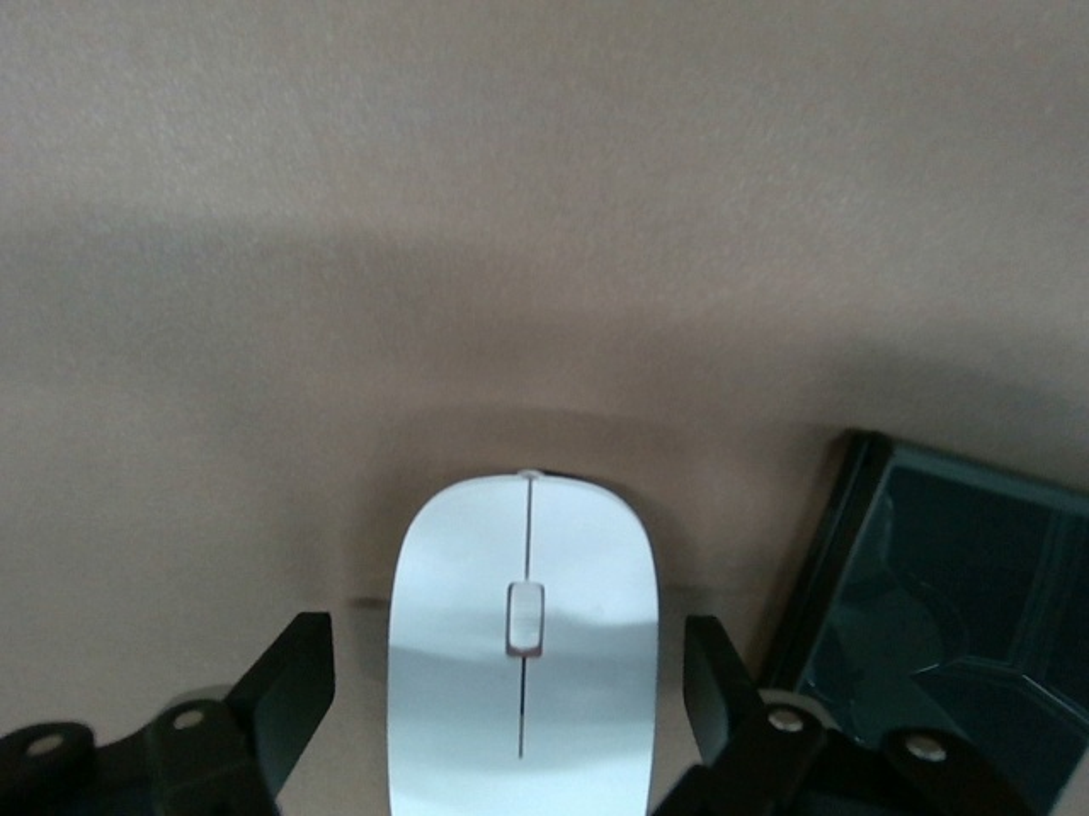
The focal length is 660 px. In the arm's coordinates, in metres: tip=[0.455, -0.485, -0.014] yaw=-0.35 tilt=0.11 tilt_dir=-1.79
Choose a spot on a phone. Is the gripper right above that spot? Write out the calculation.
Phone: pixel (955, 614)
Where the gripper would land: (508, 664)
Error right in the image ≈ 0.098 m
Error up in the image ≈ 0.021 m
Image right, in the arm's axes = (cos(yaw), sin(yaw)) = (cos(-0.35), sin(-0.35)) = (0.939, -0.343)
Image up, in the arm's axes = (-sin(yaw), cos(yaw)) = (0.343, 0.939)
Move = error right × image right + error up × image up = 0.098 × (0.939, -0.343) + 0.021 × (0.343, 0.939) = (0.099, -0.014) m
Goal = tip + move = (0.455, -0.485) + (0.099, -0.014) = (0.554, -0.499) m
Distance to move = √(0.099² + (-0.014)²) = 0.100 m
Lined up (within 0.02 m)? 0.100 ≥ 0.02, so no
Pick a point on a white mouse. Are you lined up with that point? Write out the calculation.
White mouse: pixel (524, 655)
Where the gripper would land: (508, 664)
Error right in the image ≈ 0.005 m
Error up in the image ≈ 0.021 m
Image right, in the arm's axes = (cos(yaw), sin(yaw)) = (cos(-0.35), sin(-0.35)) = (0.939, -0.343)
Image up, in the arm's axes = (-sin(yaw), cos(yaw)) = (0.343, 0.939)
Move = error right × image right + error up × image up = 0.005 × (0.939, -0.343) + 0.021 × (0.343, 0.939) = (0.012, 0.018) m
Goal = tip + move = (0.455, -0.485) + (0.012, 0.018) = (0.467, -0.467) m
Distance to move = √(0.012² + 0.018²) = 0.022 m
Lined up (within 0.02 m)? 0.022 ≥ 0.02, so no
